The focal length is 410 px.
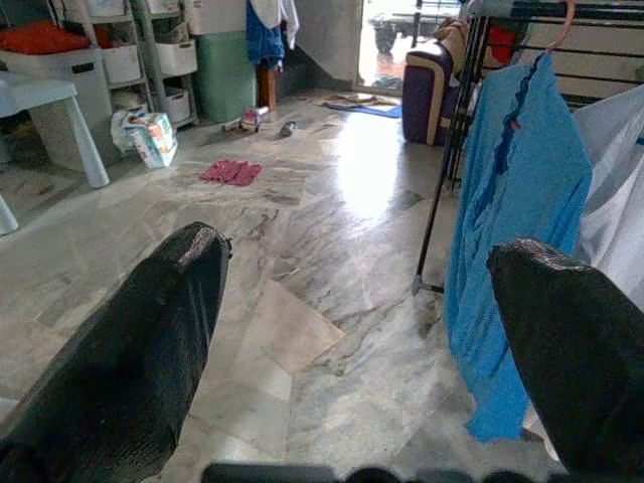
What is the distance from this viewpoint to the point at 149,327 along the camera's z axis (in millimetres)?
64

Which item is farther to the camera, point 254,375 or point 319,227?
point 319,227

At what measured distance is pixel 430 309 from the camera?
1.191 m

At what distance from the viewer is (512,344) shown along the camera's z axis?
0.307 feet

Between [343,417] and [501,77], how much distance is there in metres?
0.742

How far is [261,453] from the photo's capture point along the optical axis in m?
0.844

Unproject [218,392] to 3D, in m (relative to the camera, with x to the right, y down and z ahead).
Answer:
(-0.245, 0.362, 0.950)

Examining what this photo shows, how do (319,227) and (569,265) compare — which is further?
(319,227)

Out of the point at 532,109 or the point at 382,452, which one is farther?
the point at 382,452

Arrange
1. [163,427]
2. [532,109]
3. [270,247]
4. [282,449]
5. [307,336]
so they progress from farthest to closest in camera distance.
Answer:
1. [270,247]
2. [307,336]
3. [282,449]
4. [532,109]
5. [163,427]

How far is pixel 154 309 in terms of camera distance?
0.065 meters

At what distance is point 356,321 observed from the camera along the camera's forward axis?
3.759ft

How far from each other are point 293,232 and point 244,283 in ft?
1.022

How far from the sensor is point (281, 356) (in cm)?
104.0

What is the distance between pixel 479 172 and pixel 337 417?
1.968 feet

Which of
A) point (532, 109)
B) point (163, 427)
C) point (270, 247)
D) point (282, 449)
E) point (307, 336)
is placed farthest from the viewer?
point (270, 247)

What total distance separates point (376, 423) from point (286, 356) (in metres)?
0.274

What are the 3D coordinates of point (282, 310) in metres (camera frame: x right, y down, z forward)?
(-0.120, 0.209, 1.174)

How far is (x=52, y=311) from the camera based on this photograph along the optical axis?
114.9 cm

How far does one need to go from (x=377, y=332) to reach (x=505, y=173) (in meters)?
0.615

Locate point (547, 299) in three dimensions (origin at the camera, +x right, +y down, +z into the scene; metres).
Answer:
(0.043, 0.012, 0.078)

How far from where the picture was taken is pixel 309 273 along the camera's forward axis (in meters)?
1.314

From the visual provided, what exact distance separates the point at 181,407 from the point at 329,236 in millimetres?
1409
